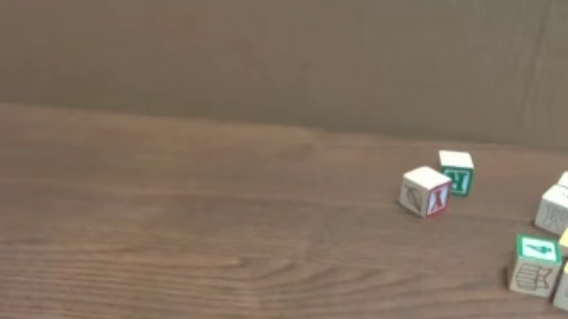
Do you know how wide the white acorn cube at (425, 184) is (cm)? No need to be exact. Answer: approximately 4 cm
